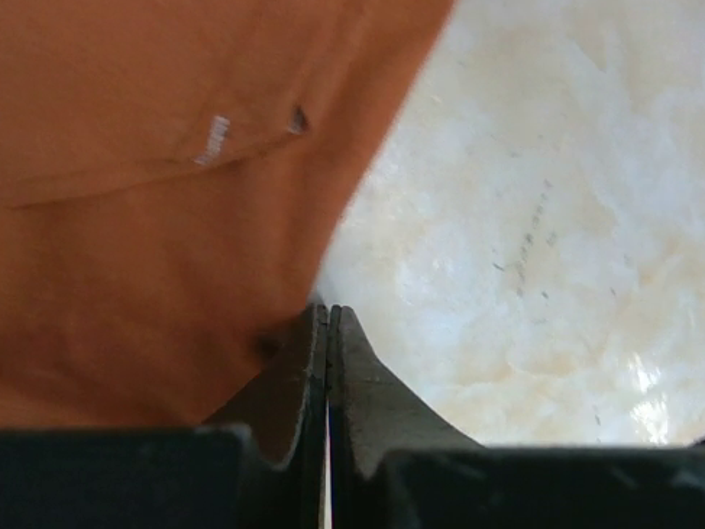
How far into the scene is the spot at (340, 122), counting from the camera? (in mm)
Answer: around 146 millimetres
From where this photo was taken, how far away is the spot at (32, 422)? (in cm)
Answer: around 12.9 centimetres
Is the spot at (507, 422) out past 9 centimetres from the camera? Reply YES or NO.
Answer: YES
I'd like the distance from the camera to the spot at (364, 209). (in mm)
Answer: around 154 millimetres
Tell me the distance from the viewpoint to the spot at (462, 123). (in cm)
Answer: around 15.9 centimetres
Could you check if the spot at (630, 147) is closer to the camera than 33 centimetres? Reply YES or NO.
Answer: YES
